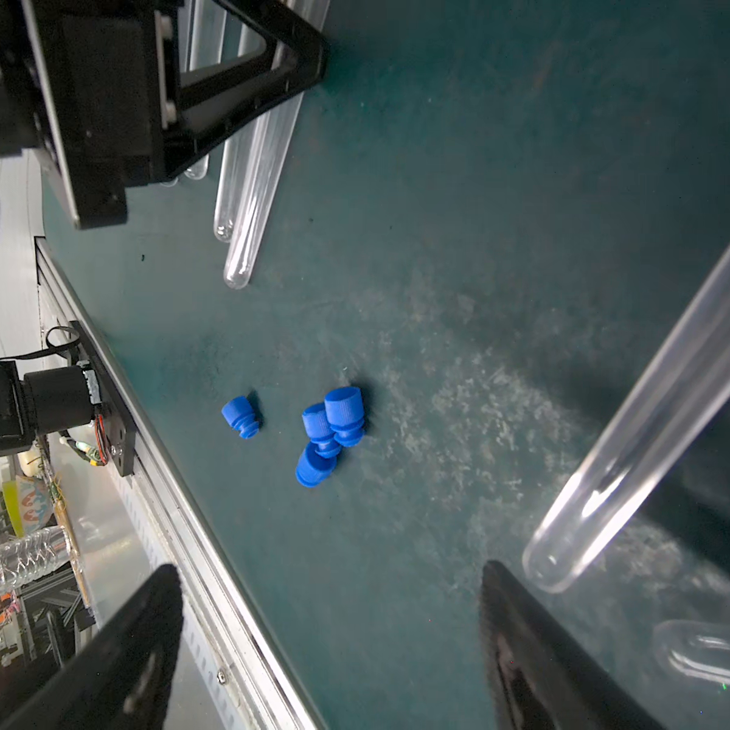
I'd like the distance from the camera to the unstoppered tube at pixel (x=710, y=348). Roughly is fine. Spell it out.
ninety-four millimetres

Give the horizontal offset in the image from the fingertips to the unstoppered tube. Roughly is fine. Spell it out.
right eighty-eight millimetres

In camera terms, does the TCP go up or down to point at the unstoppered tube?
up

